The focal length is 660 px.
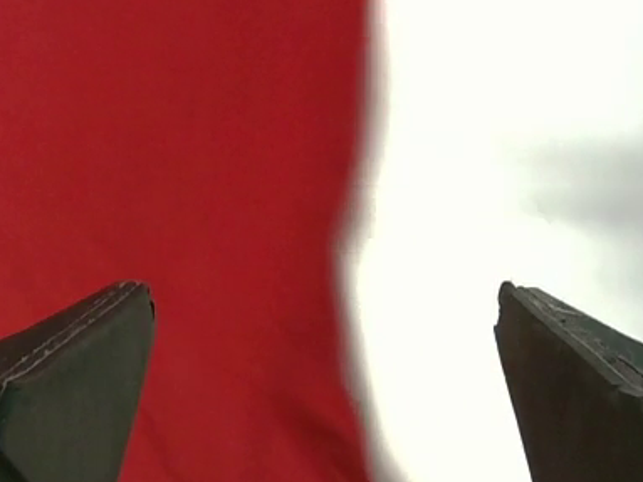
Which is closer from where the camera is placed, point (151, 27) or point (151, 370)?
point (151, 27)

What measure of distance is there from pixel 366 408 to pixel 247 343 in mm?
51

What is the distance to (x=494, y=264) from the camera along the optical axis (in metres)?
0.210

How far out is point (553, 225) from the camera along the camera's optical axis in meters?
0.198

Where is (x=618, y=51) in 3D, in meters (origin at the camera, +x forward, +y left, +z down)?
(0.175, -0.081, -0.052)

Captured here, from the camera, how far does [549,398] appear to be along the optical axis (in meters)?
0.118

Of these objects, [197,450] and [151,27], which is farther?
[197,450]

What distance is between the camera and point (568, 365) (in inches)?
4.27

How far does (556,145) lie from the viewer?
7.48 inches

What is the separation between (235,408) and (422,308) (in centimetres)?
9.4

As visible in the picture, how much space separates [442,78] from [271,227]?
0.265 ft

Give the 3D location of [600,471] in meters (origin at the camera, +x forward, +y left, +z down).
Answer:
(0.097, -0.040, 0.033)

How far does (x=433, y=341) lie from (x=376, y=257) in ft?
0.113

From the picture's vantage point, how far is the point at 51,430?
9.9cm

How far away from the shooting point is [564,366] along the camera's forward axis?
4.31 inches

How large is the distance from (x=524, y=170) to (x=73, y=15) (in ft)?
0.575

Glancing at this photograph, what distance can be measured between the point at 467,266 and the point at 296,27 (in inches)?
3.73

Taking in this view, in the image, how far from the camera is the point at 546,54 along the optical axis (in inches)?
7.20

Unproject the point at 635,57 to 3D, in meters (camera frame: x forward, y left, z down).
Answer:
(0.174, -0.085, -0.050)

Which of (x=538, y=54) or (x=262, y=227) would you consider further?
(x=262, y=227)

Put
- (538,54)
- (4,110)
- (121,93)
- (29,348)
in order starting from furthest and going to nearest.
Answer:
(4,110) > (121,93) > (538,54) > (29,348)

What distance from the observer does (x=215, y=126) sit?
0.770ft

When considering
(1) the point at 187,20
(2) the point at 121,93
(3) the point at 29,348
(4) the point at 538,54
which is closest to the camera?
(3) the point at 29,348
